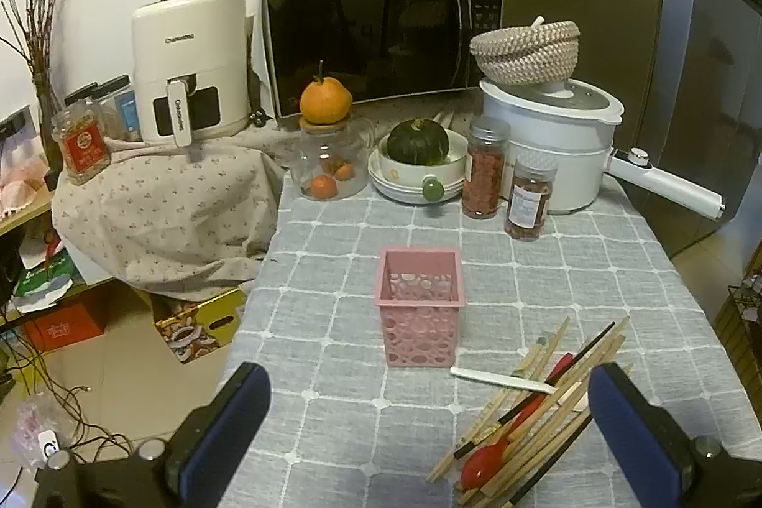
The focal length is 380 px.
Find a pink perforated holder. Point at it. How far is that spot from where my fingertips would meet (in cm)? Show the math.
Where the fingertips would meet: at (427, 359), depth ≈ 13.1 cm
Pink perforated holder: at (418, 281), depth ≈ 39.0 cm
Forward = object depth - fingertip depth = 39.0 - 13.1 = 25.9 cm
Right of the fingertips ≈ -0.9 cm
Down from the fingertips ≈ -1.2 cm
Straight-line distance = √(forward² + right² + down²) = √(25.9² + (-0.9)² + (-1.2)²) = 25.9 cm
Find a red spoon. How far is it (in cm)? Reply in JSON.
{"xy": [483, 461], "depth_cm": 28.5}
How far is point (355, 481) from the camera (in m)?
0.28
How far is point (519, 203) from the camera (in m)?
0.51
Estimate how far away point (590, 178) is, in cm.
55.0
